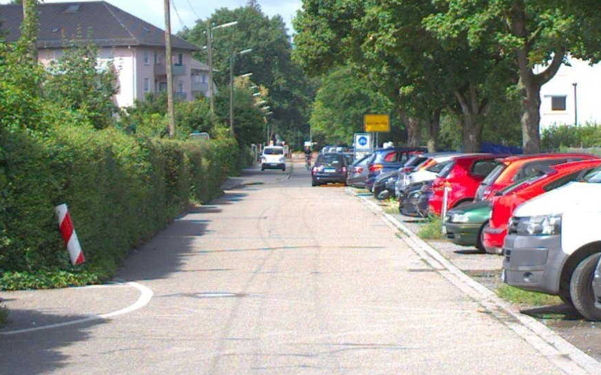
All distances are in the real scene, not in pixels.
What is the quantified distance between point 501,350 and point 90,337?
3.67 m

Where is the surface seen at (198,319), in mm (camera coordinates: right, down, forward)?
(-947, 1226, 22286)

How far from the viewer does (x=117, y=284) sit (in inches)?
1108

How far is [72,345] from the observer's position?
19392 mm

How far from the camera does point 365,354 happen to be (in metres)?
18.4

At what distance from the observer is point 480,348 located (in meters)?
18.9

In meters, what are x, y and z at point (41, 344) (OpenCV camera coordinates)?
(-2.10, 1.27, 19.41)

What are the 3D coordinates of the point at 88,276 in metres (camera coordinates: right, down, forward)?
(-2.51, 1.04, 28.15)

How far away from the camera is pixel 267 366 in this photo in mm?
17385

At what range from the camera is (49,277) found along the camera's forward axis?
2771 centimetres

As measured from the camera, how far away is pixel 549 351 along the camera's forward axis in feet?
61.4

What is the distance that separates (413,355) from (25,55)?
13.3 metres

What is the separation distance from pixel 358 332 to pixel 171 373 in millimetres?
4332

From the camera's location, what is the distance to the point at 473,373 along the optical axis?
1680cm

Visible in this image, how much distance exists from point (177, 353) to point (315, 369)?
6.03 feet

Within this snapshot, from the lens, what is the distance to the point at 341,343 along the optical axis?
19.6m

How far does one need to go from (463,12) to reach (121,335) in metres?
20.9
